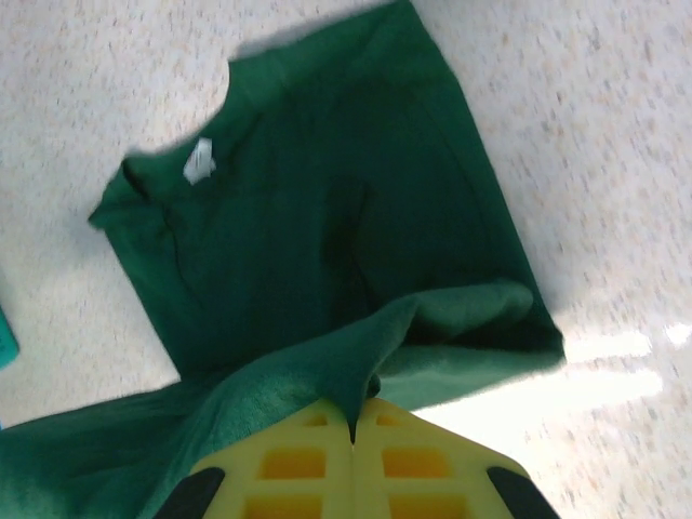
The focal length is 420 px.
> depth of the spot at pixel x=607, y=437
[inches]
about 10 in
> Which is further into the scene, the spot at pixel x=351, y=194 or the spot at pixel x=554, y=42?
the spot at pixel x=351, y=194
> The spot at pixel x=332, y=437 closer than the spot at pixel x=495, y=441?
yep
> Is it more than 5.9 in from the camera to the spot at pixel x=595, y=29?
yep
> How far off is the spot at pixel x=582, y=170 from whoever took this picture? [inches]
about 9 in
